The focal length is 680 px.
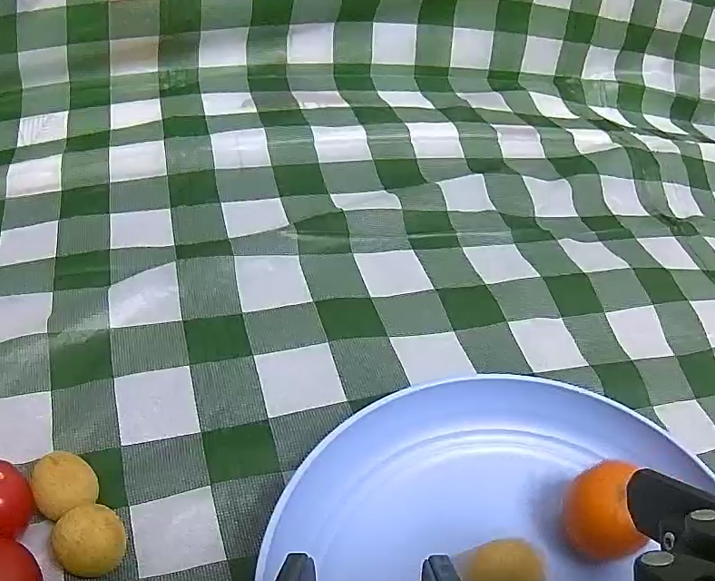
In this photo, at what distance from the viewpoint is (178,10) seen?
0.404m

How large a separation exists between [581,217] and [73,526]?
1.066ft

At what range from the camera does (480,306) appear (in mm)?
321

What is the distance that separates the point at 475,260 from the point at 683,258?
144 mm

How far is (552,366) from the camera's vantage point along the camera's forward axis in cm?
30.1

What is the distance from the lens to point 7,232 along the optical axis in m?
0.319

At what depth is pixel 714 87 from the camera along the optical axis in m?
0.539

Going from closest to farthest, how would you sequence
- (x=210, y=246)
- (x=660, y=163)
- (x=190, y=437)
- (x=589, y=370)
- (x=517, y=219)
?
(x=190, y=437), (x=589, y=370), (x=210, y=246), (x=517, y=219), (x=660, y=163)

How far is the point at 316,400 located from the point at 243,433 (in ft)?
0.107

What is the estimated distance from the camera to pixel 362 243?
0.341 meters

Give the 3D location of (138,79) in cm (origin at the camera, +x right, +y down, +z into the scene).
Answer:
(-14.5, -14.5, 42.1)

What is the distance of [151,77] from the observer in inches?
16.69

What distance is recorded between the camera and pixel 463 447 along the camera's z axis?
0.832 feet

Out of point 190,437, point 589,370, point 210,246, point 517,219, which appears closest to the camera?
point 190,437

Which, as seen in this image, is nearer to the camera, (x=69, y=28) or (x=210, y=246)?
(x=210, y=246)

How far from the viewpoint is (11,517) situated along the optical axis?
19.8 centimetres

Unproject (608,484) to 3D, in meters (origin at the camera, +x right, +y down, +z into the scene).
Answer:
(0.092, 0.069, 0.227)

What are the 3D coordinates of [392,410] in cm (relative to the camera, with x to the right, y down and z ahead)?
(1.3, 4.4, 24.3)

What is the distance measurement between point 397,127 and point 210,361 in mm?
211

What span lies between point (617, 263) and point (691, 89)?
28.8cm

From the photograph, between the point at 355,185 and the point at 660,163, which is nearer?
the point at 355,185

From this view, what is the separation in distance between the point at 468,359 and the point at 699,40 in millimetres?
421

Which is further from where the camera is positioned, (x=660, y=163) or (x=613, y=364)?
(x=660, y=163)
